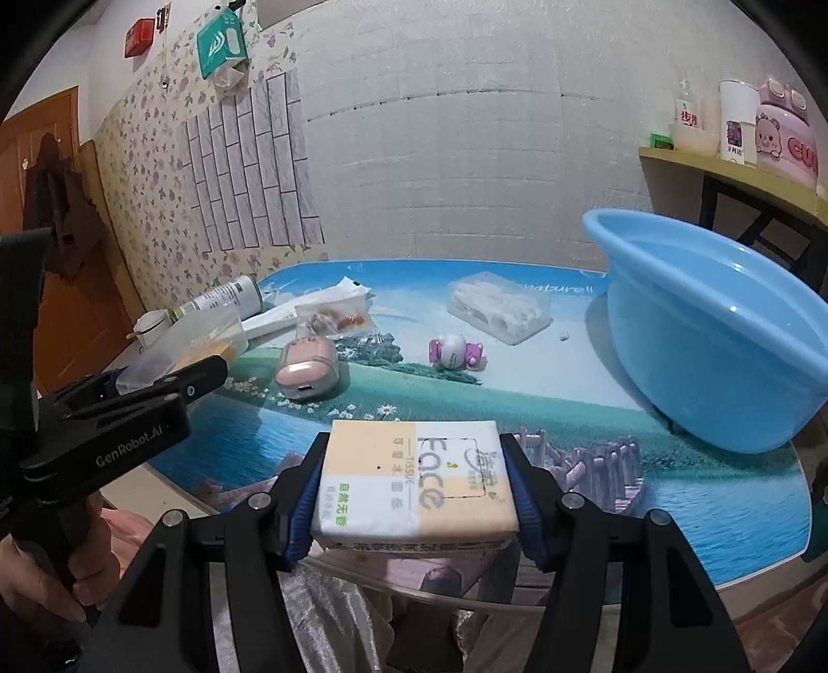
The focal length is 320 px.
Seen from the camera, of the tissue pack at [412, 487] and the small pink toy at [449, 351] the further one is the small pink toy.
Measured across, the small pink toy at [449, 351] comes to 22 mm.
The physical length of the small pink toy at [449, 351] comes to roughly 34 mm.
